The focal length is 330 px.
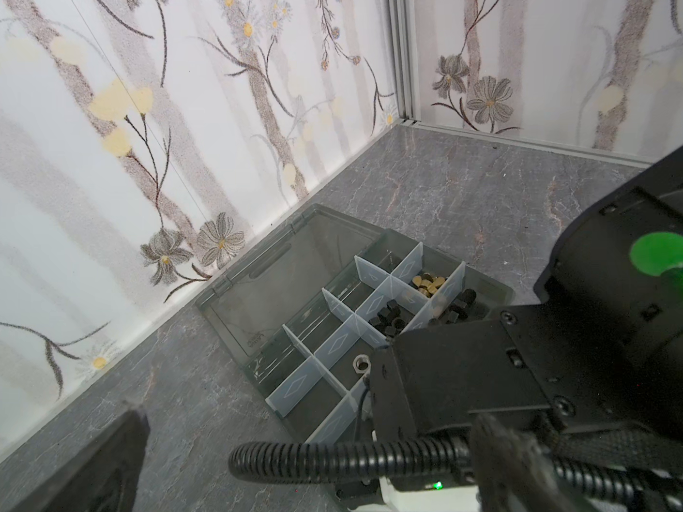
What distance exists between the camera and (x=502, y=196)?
594 mm

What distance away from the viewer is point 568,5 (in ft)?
1.877

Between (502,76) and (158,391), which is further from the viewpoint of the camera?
(502,76)

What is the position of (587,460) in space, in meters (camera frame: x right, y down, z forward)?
(0.086, 0.067, 0.128)

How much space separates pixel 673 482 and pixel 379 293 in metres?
0.332

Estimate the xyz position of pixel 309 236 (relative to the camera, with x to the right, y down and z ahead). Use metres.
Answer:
(-0.064, -0.036, 0.628)

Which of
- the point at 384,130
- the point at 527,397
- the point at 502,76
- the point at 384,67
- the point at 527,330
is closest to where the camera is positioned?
the point at 527,397

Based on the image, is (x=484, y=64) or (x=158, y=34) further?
(x=484, y=64)

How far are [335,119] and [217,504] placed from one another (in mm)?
700

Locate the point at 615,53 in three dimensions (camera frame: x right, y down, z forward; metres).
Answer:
(0.455, -0.319, 0.577)

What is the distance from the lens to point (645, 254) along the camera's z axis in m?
0.120

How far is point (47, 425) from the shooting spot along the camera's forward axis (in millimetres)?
474

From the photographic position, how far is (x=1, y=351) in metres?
0.432

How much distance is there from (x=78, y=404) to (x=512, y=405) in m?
0.626

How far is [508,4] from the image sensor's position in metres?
0.621

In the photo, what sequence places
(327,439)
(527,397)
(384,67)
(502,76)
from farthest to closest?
1. (384,67)
2. (502,76)
3. (327,439)
4. (527,397)

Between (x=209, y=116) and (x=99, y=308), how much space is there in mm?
364

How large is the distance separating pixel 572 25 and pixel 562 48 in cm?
3.6

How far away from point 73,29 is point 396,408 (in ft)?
1.809

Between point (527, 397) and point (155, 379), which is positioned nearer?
point (527, 397)

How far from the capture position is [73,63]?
385mm

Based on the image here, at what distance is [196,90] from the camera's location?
512 mm

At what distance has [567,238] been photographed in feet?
0.463
